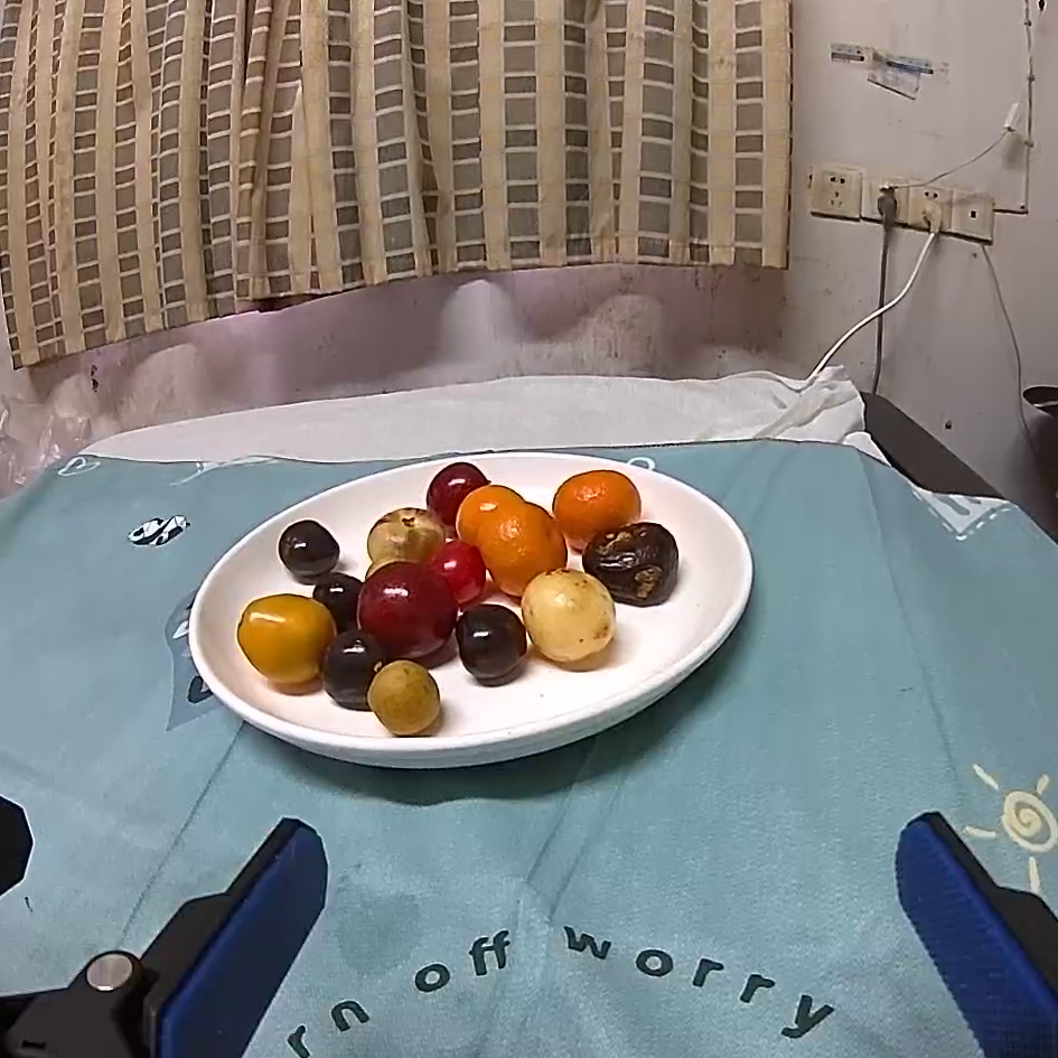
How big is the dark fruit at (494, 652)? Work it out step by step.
Real span ≈ 3.0 cm
Opposite edges: (485, 606), (500, 681)
Span in the image = √((500 − 485)² + (681 − 606)²) = 76 px
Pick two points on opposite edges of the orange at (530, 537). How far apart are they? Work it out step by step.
Real span ≈ 3.7 cm
Opposite edges: (487, 567), (555, 521)
Span in the image = √((555 − 487)² + (567 − 521)²) = 82 px
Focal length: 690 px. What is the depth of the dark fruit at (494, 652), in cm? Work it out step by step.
Distance = focal length × real span ÷ span in the image = 690 × 3.0 ÷ 76 = 27.2 cm
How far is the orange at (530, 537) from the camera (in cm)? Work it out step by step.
Distance = focal length × real span ÷ span in the image = 690 × 3.7 ÷ 82 = 31.1 cm
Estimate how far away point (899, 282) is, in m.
0.992
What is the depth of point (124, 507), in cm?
44.8
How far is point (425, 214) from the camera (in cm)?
85.7
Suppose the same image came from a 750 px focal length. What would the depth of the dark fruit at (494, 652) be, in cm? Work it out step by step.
Distance = focal length × real span ÷ span in the image = 750 × 3.0 ÷ 76 = 29.6 cm
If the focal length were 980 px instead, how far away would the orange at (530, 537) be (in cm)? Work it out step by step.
Distance = focal length × real span ÷ span in the image = 980 × 3.7 ÷ 82 = 44.2 cm
